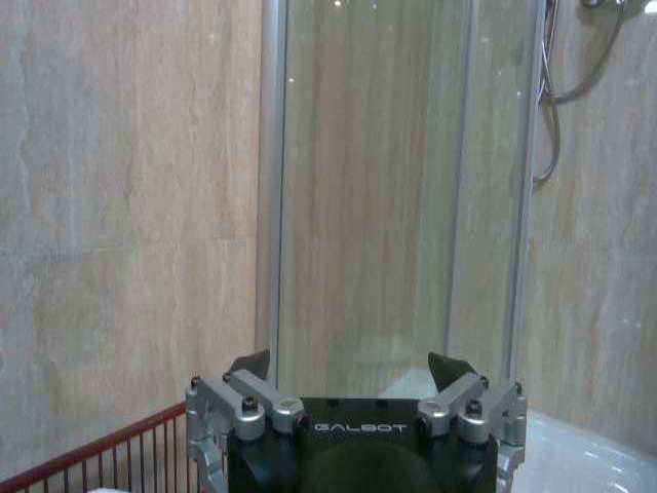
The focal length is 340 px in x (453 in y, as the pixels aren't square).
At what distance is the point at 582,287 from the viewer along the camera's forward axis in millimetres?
971

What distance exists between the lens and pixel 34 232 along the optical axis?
0.394 m

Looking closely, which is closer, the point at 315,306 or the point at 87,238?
the point at 87,238

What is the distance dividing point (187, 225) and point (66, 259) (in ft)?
0.513

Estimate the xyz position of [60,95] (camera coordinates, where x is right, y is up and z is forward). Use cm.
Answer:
(-31.8, 13.7, 40.0)

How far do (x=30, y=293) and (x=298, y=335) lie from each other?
1.194 ft

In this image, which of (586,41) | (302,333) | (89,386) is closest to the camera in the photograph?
(89,386)

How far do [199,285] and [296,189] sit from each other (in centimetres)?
19.8

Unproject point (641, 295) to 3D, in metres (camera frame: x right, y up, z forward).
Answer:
(0.832, -0.091, 0.894)

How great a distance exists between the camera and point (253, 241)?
24.84 inches

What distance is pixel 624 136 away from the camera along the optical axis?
2.981ft

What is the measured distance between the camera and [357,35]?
0.639m

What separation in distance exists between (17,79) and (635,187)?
1273 millimetres

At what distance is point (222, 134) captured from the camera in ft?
1.853

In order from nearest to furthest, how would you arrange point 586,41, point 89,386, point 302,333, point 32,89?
point 32,89
point 89,386
point 302,333
point 586,41

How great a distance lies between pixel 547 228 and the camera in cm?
101.9

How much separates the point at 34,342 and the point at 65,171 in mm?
157

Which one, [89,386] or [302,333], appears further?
[302,333]

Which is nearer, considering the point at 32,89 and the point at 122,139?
the point at 32,89

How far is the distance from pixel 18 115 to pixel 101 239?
12.9 cm

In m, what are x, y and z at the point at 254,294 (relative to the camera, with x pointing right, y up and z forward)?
(-0.143, -0.063, 0.638)

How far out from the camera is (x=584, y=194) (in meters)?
0.963

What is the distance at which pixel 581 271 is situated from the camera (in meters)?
0.970
